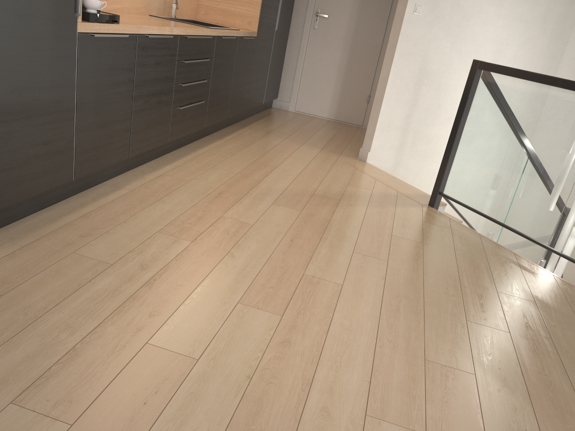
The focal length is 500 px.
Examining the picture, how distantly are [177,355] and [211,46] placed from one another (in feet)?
8.74

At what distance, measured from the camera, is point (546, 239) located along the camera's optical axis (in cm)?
282

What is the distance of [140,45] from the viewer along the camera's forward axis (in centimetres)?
270

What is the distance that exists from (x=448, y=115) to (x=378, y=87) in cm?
87

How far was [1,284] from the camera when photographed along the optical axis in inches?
68.7

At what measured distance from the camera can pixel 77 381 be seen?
140 centimetres

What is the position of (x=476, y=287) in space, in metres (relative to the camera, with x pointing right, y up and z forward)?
(0.92, -0.35, 2.43)

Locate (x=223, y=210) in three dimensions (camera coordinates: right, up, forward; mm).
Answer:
(-351, 29, 2739)

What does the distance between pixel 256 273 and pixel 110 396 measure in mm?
893

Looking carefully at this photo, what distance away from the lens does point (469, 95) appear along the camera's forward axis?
3.18 meters

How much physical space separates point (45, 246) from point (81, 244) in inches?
5.4

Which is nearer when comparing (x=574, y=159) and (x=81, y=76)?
(x=81, y=76)

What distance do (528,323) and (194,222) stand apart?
5.33 ft

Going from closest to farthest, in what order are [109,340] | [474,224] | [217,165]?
[109,340]
[217,165]
[474,224]

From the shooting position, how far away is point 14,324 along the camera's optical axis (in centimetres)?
157

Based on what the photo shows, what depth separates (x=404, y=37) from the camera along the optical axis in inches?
156

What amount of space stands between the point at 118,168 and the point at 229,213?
753 mm

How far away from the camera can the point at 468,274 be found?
2547mm

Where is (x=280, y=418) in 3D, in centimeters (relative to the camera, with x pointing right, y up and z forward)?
(-2, -58, 141)

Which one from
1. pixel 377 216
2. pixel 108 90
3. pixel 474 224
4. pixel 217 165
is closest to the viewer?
pixel 108 90

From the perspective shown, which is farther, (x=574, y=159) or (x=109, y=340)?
(x=574, y=159)

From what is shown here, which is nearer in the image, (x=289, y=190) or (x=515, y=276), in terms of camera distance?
(x=515, y=276)

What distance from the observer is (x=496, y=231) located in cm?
405
